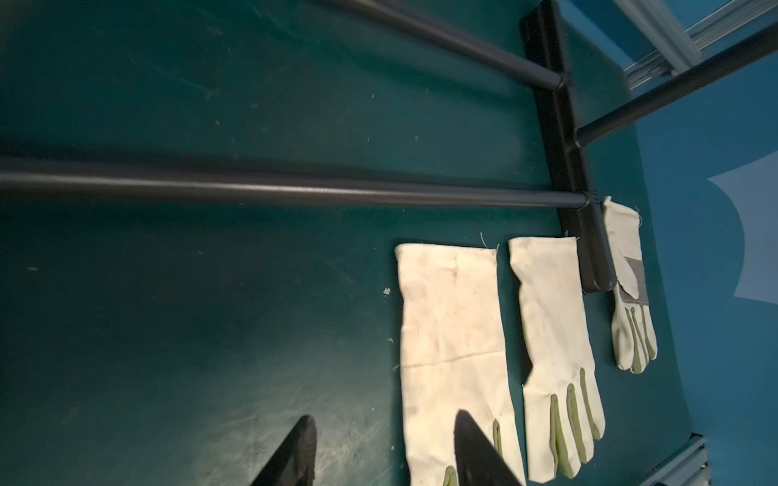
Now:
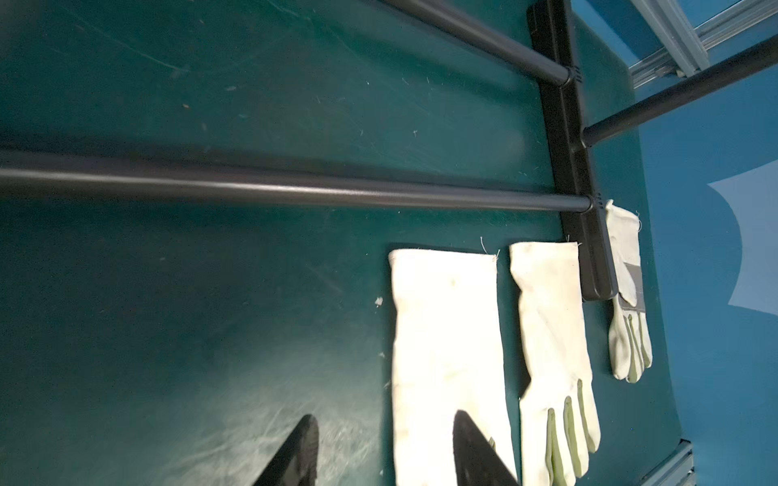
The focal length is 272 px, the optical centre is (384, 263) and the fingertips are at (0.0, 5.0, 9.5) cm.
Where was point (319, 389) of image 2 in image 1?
[335, 370]
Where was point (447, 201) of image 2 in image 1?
[447, 199]
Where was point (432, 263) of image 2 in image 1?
[435, 257]
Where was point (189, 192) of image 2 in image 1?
[210, 193]
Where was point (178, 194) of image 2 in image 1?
[201, 194]
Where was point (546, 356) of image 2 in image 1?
[547, 344]
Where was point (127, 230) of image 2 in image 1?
[165, 228]
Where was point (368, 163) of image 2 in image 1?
[375, 167]
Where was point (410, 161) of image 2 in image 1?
[413, 164]
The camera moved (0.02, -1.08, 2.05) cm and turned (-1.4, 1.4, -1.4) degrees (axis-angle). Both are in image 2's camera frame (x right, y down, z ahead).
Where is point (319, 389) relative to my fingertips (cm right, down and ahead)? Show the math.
In image 1: (335, 370)
Lens distortion: small
Without the rotation = (335, 370) rotated by (1.4, -1.4, 1.4) degrees = (326, 362)
Disparity in y = 362 - 389 = -27 px
Pixels from centre = 362 - 263 = 99 px
Depth = (focal length * move down - pixels from centre * move ahead) / disparity = (272 * (-1.08) - 99 * 2.05) / (-27) = (-293.76 - 202.95) / (-27) = -496.71 / (-27) = 18.4 cm
Right of the camera ≈ -4.3 cm
Down from the camera ≈ 7.9 cm
From the fingertips = (right, down, depth) - fingertips = (-4.3, 7.9, 18.4) - (0.0, 5.0, 9.5) = (-4.3, 2.9, 8.9) cm
Between the fingers? no
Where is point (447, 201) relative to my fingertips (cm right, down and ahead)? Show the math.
In image 1: (447, 199)
Lens distortion: small
Without the rotation = (447, 199) rotated by (1.4, -1.4, 1.4) degrees = (442, 194)
Disparity in y = 194 - 201 = -7 px, too small to triangulate
Depth ≈ 22.2 cm
Right of the camera ≈ 5.2 cm
Down from the camera ≈ -4.7 cm
From the fingertips = (right, down, depth) - fingertips = (5.2, -4.7, 22.2) - (0.0, 5.0, 9.5) = (5.2, -9.7, 12.7) cm
Between the fingers? no
